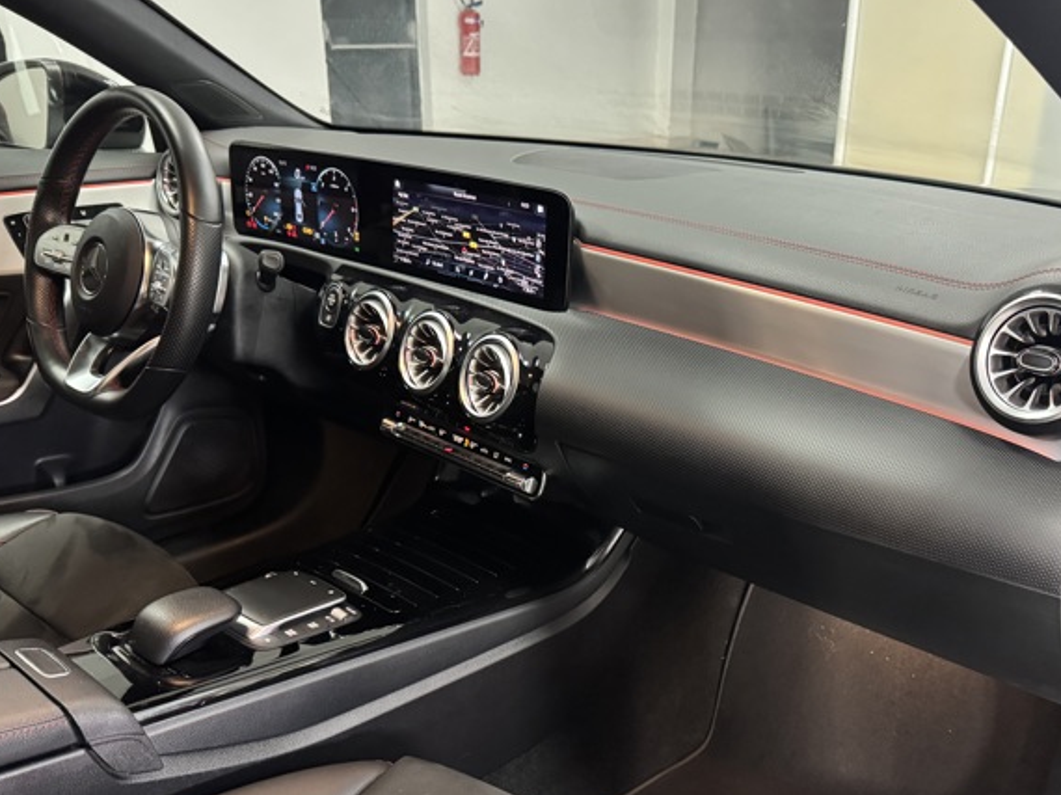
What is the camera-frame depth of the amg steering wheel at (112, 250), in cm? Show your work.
Opposite edges: (123, 84), (123, 417)
Physical size across the view ≈ 37.1 cm
Apparent size = 417 - 84 = 333 px
Focal length ≈ 1030 px
Distance from the camera = focal length × physical size / apparent size = 1030 × 37.1 / 333 = 114.8 cm
